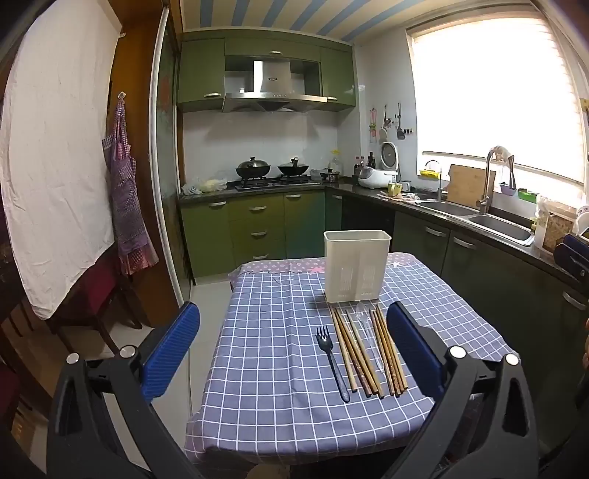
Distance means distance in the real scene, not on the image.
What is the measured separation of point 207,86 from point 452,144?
2.018m

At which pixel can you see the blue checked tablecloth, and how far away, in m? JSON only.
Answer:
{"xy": [272, 361], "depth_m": 0.353}

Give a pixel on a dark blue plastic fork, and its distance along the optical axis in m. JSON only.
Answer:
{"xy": [332, 359], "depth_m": 0.350}

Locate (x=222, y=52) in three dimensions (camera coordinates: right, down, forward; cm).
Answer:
(-62.0, -167.4, 141.7)

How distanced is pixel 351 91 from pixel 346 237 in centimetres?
215.0

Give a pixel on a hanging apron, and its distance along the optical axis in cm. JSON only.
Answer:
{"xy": [127, 192], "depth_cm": 93.7}

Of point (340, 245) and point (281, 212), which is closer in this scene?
point (340, 245)

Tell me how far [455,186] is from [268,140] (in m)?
1.809

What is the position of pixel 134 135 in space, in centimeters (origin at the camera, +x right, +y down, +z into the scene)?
(-88.2, -59.0, 93.3)

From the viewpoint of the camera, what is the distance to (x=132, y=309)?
1.269 metres

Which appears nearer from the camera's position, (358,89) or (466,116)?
(466,116)

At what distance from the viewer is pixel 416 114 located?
144.1 cm

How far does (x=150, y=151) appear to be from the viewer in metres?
0.961

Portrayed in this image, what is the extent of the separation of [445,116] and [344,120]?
1247 millimetres

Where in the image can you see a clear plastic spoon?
(369, 334)

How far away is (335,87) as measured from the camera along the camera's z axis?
186.0cm

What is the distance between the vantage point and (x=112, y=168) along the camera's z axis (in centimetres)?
88.3

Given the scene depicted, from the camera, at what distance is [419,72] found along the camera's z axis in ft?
4.101

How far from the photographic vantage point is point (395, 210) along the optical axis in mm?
1219

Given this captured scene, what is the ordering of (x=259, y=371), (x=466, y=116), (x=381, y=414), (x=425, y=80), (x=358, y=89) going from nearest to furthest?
(x=381, y=414)
(x=259, y=371)
(x=466, y=116)
(x=425, y=80)
(x=358, y=89)

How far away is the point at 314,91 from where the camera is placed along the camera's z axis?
1.954 meters

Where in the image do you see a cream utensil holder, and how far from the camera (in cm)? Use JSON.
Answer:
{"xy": [356, 264], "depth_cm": 47.4}
